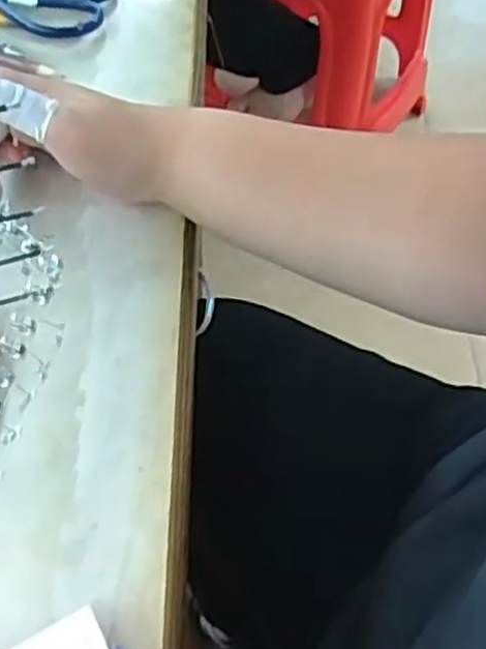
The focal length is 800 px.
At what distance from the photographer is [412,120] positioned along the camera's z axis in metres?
1.607

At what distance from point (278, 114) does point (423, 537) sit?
43.05 inches

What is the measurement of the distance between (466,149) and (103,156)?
0.573 feet

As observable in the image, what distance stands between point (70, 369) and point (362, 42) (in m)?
1.120

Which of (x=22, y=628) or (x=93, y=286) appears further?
(x=93, y=286)

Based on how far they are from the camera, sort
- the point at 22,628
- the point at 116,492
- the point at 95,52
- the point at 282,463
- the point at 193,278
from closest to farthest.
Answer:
1. the point at 22,628
2. the point at 116,492
3. the point at 193,278
4. the point at 95,52
5. the point at 282,463

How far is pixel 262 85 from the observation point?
1.350 m

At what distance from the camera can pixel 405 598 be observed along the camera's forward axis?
396mm

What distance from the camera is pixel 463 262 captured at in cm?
38.6

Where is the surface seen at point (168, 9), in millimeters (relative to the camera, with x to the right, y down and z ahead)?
(-52, -215, 544)

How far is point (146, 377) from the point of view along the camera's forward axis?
386 mm

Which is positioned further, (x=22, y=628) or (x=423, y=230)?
(x=423, y=230)

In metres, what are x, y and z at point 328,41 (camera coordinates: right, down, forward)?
(0.138, -0.465, 1.340)

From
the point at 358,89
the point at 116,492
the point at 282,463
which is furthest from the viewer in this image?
the point at 358,89

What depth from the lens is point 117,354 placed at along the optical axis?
391 mm

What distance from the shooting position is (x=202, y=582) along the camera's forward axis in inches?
34.70

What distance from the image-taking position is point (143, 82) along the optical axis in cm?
49.9

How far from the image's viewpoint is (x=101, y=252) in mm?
425

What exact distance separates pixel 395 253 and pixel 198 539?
1.766 feet

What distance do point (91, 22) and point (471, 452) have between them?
372 mm

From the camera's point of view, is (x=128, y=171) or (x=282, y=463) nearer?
(x=128, y=171)

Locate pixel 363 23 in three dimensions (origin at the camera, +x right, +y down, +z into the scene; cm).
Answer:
(19.0, -48.3, 131.2)

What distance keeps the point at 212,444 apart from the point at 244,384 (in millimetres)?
87
